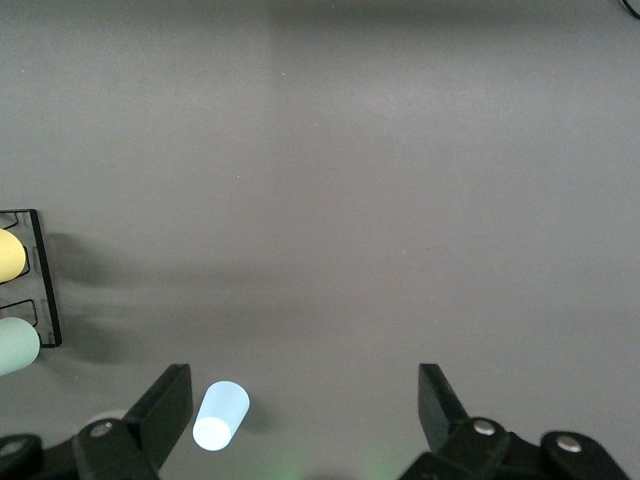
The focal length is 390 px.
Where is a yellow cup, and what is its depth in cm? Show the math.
Location: (12, 250)
Edges: (12, 279), (13, 235)
Size in pixels = √((13 - 12)² + (279 - 235)²) = 44 px
Actual size ≈ 6.3 cm
Distance = focal length × actual size / size in pixels = 390 × 6.3 / 44 = 55.8 cm
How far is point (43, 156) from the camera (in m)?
0.57
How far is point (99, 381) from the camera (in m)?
0.65
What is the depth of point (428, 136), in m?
0.55
